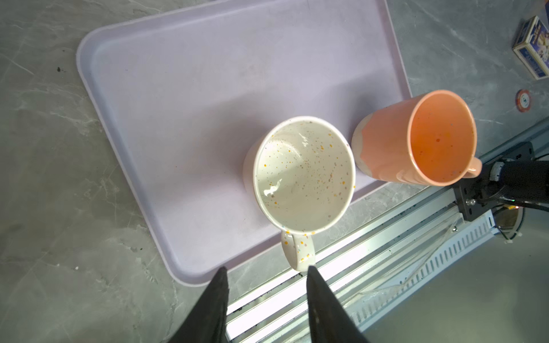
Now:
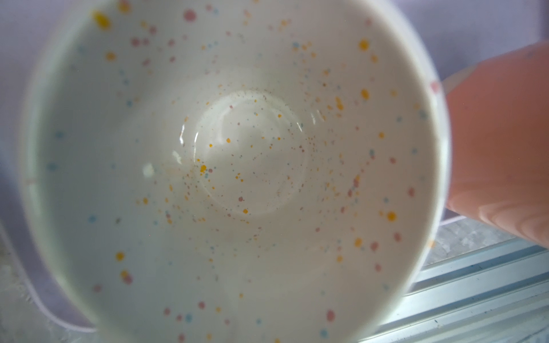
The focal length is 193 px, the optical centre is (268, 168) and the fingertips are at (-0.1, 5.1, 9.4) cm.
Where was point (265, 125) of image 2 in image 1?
[283, 156]
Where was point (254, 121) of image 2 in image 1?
[277, 154]
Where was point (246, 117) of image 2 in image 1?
[273, 153]
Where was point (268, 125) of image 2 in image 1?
[284, 155]
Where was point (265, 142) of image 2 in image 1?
[283, 164]
